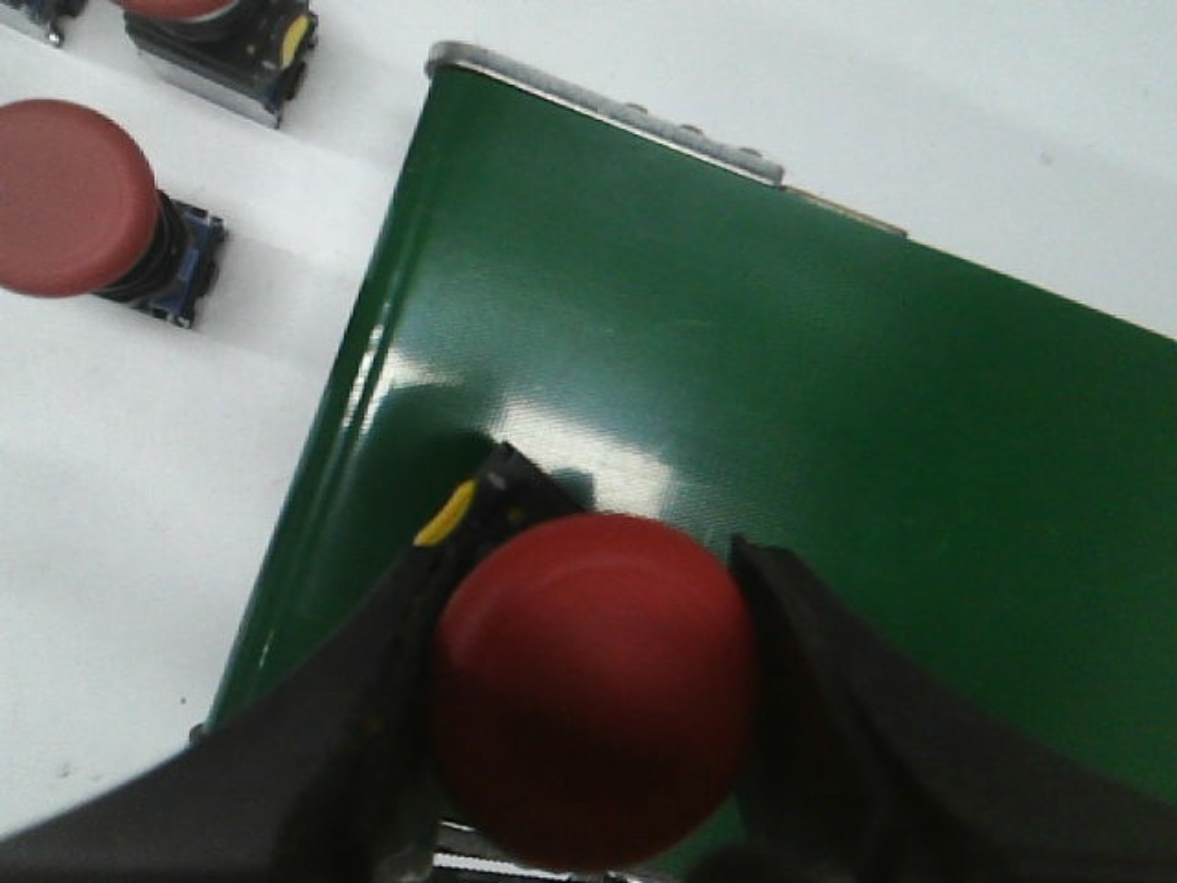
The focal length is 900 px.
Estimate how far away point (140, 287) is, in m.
0.209
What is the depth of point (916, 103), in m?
0.286
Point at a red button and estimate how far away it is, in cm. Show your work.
Position in the image: (79, 201)
Edge pixels: (79, 105), (79, 293)
Apparent size = 293 − 105 = 188 px
Physical size ≈ 3.6 cm
Depth = focal length × physical size / apparent size = 900 × 3.6 / 188 = 17.2 cm
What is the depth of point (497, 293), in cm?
19.3
